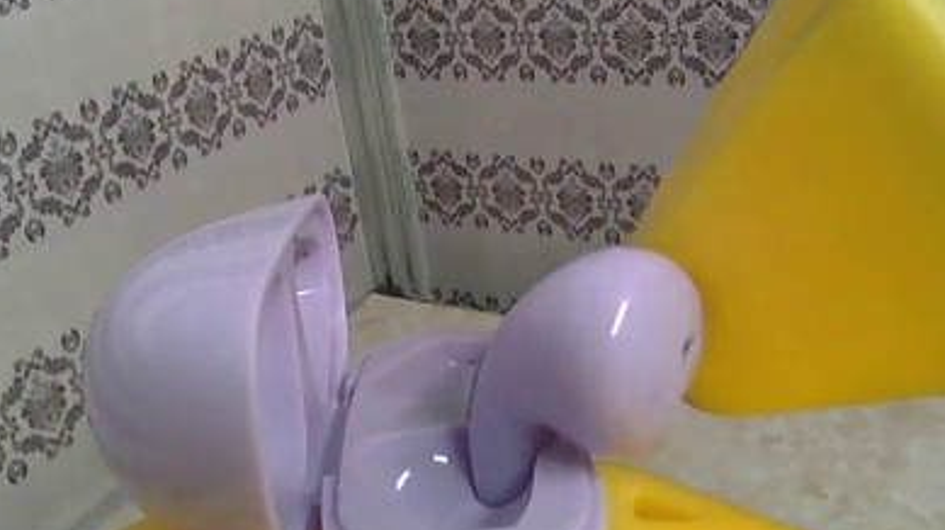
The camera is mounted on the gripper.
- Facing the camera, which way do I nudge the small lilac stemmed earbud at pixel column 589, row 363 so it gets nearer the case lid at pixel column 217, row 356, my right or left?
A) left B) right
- B) right
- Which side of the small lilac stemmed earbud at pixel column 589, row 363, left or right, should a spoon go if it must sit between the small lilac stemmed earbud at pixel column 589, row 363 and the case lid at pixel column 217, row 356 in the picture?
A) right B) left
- B) left
